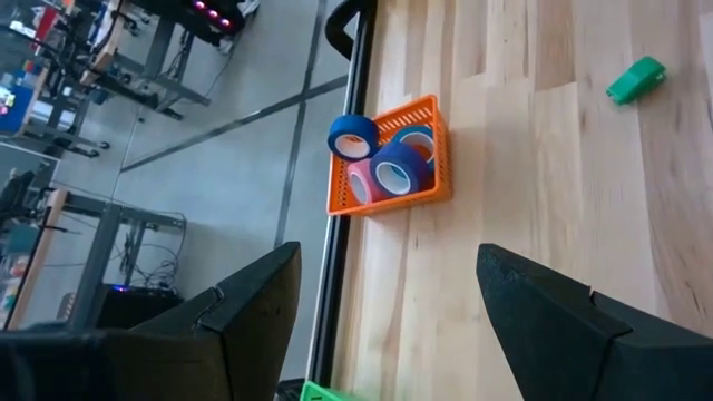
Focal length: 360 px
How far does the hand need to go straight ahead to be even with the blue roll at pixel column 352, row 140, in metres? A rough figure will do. 0.34 metres
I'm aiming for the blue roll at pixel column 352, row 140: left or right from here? left
